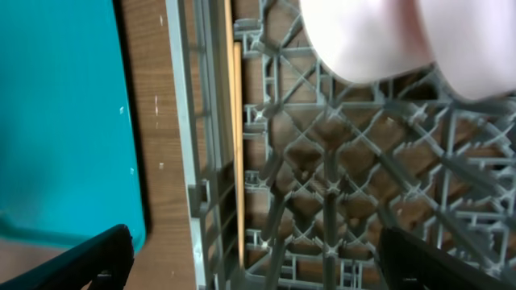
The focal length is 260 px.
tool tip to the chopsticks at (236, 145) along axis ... 17.3 cm
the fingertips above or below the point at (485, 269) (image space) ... above
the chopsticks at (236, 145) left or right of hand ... left
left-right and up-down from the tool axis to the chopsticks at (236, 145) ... left 2.1 cm / down 4.2 cm
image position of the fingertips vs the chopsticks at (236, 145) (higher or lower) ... lower
